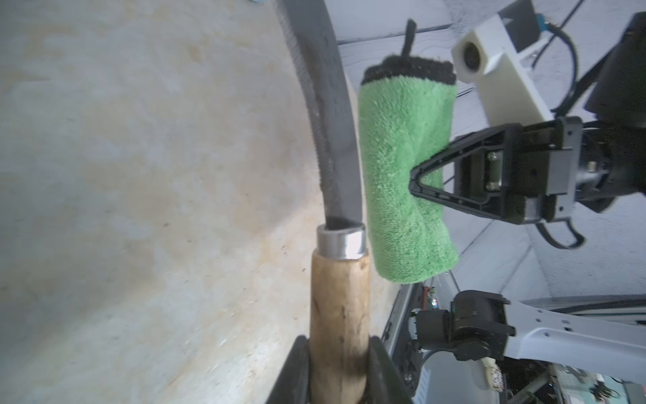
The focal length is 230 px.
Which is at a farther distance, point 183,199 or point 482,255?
point 482,255

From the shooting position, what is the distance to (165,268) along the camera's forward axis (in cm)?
17.3

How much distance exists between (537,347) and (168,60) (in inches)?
20.95

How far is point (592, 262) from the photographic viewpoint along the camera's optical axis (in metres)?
0.500

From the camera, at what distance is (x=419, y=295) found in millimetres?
465

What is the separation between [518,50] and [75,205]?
31.6 centimetres

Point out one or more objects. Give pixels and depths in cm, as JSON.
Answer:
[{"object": "green rag", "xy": [401, 174], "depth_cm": 16.0}, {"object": "handle", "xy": [339, 307], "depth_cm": 6.6}]

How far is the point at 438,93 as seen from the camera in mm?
149

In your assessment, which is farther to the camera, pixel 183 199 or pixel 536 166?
pixel 183 199

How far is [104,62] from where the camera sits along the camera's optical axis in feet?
0.581

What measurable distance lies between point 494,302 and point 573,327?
84mm

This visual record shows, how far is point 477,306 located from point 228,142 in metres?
0.403

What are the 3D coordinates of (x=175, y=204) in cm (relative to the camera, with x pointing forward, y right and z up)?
(18.9, -13.0, 0.7)

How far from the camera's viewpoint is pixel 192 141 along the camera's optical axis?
0.212 meters

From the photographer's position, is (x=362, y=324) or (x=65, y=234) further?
(x=65, y=234)

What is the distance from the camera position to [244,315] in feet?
0.688

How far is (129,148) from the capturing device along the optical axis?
0.573 ft

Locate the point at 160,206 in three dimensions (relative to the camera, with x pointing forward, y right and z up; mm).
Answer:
(180, -136, 5)
